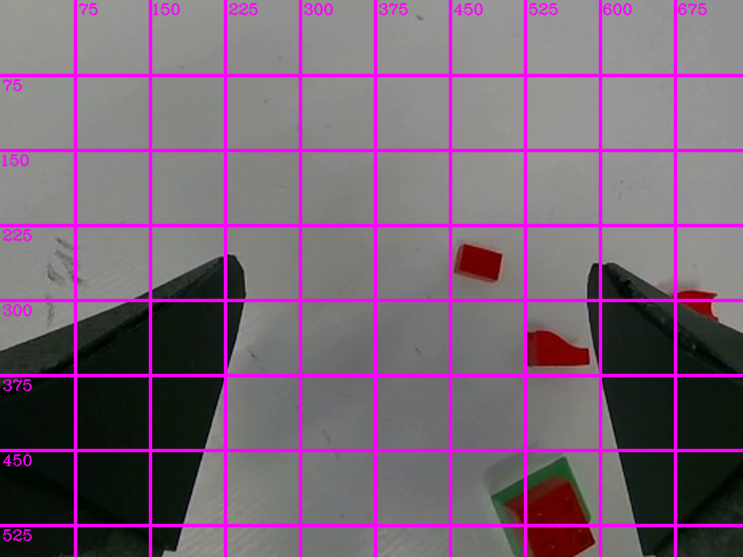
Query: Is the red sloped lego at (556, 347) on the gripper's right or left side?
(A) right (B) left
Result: (A) right
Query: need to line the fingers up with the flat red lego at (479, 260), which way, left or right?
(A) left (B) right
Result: (B) right
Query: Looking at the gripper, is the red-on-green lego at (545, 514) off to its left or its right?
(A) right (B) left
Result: (A) right
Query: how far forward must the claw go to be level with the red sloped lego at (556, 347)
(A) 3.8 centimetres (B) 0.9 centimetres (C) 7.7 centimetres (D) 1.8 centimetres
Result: (C) 7.7 centimetres
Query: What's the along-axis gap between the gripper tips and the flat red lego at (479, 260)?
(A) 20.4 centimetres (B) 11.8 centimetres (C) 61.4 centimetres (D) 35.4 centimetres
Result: (B) 11.8 centimetres
